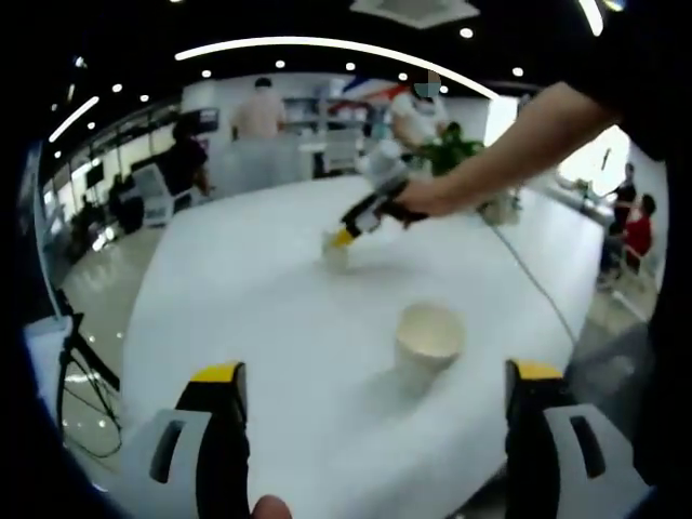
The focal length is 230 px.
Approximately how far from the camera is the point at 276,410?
219 millimetres

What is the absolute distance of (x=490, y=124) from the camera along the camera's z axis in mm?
4129

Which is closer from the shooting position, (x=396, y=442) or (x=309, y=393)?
(x=396, y=442)

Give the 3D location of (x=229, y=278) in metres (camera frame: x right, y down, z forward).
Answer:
(-0.293, 0.026, 0.418)

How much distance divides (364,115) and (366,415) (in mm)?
5622

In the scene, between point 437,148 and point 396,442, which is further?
point 437,148

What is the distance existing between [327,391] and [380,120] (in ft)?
18.189

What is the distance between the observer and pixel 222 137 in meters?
2.204

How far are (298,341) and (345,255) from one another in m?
0.196

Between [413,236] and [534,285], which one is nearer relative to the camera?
[534,285]

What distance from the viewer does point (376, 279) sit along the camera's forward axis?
0.445m

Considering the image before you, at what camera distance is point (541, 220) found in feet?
2.886

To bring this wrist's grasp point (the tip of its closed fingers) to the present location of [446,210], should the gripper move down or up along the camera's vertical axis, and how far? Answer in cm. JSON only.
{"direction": "up", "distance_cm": 14.0}

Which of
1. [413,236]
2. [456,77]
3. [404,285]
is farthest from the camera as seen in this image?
[456,77]

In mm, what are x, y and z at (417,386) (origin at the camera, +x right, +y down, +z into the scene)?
(55, 139, 236)

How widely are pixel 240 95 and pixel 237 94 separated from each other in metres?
0.081

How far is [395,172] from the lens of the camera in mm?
340

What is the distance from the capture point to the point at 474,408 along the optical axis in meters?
0.228

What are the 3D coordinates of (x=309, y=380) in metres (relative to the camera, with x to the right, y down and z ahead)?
(-0.077, 0.145, 0.261)

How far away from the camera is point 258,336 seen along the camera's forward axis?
309 millimetres

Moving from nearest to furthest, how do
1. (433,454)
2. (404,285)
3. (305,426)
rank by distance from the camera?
1. (433,454)
2. (305,426)
3. (404,285)

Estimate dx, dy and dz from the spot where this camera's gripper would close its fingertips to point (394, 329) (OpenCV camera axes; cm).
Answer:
(4.0, 4.6, 21.7)

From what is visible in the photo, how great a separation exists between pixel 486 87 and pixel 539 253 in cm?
544.9

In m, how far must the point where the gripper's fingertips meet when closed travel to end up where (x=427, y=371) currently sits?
0.103

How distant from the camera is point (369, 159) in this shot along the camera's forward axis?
34.0 cm

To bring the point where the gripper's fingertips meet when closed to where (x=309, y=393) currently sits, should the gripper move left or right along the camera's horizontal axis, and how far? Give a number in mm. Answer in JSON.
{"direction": "left", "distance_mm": 71}

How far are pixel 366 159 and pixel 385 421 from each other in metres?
0.374
